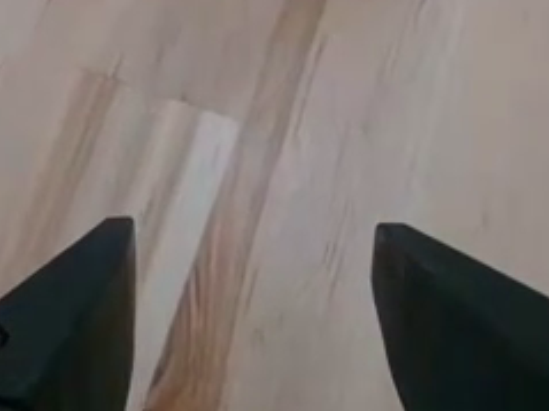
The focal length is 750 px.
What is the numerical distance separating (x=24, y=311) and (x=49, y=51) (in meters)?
0.114

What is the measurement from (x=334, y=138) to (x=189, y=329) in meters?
0.055

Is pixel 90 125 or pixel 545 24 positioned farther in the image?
pixel 545 24

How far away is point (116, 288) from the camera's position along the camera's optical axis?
87mm

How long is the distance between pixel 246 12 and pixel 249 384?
0.089m

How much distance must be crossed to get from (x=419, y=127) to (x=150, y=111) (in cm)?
6.4

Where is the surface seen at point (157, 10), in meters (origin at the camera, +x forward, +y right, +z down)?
(0.180, -0.029, -0.049)

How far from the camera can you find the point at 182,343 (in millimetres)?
161

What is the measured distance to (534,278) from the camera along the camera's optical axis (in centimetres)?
17.5

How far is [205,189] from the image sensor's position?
17.0 cm

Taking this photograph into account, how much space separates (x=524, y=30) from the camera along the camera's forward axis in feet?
0.632

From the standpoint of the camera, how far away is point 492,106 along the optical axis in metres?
0.185

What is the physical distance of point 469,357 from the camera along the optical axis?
0.265ft

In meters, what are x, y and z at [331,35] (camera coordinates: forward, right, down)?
(0.185, 0.014, -0.042)

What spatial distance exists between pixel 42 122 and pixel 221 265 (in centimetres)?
5.3

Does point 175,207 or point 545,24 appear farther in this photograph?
point 545,24

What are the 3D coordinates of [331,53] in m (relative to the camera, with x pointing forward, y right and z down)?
(0.184, 0.014, -0.037)

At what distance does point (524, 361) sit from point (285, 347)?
96mm

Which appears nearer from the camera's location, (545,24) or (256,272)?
(256,272)

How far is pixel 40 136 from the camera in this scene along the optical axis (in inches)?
6.61

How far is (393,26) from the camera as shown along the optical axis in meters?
0.188
